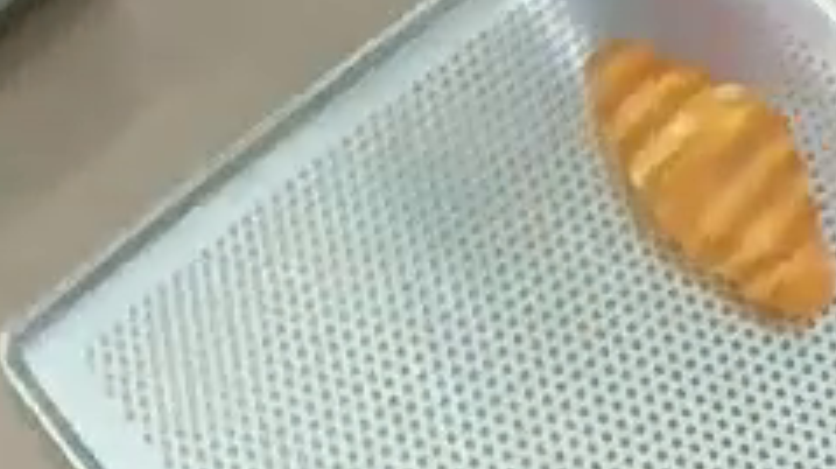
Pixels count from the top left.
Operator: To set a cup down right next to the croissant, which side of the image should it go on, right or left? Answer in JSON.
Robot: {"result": "right"}
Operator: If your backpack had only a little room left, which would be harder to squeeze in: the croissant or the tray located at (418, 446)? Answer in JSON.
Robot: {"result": "the tray"}
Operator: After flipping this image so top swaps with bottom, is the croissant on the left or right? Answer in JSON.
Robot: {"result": "right"}
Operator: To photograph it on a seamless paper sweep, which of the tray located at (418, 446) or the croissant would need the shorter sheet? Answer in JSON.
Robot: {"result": "the croissant"}
